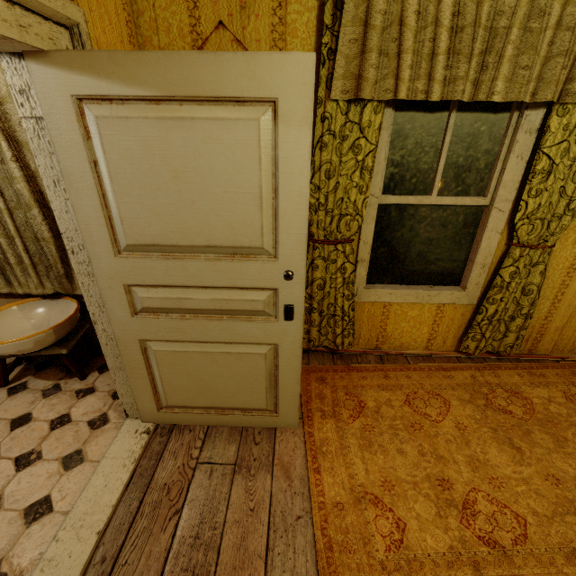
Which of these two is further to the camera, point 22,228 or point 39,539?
point 22,228

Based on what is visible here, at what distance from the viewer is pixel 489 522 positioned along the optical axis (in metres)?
1.55

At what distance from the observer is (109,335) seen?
5.70 ft

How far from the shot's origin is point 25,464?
180 cm

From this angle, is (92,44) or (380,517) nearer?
(92,44)

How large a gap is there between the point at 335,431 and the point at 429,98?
7.26ft

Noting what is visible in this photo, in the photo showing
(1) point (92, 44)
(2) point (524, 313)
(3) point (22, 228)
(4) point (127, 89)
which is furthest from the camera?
(2) point (524, 313)

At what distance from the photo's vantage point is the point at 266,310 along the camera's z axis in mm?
1592

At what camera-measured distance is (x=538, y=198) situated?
1.97 meters

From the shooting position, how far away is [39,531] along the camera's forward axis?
1501 mm

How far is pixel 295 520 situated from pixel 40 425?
6.20ft

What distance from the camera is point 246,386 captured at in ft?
6.08

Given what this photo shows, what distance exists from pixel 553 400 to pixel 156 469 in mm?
2995

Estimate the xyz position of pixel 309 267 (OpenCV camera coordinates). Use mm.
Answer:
(169, -162, 2305)

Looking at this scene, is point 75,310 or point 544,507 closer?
point 544,507

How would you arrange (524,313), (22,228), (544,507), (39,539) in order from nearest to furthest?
(39,539) → (544,507) → (22,228) → (524,313)

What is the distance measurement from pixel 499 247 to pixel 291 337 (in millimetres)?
1854

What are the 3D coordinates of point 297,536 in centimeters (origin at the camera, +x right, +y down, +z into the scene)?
(5, 129, 150)

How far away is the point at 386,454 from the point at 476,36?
250 cm

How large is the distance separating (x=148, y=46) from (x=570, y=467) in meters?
3.71

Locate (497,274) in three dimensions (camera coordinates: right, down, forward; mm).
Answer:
(1726, -108, 2375)

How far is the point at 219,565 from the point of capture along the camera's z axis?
139 centimetres

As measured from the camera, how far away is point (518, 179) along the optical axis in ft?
6.61
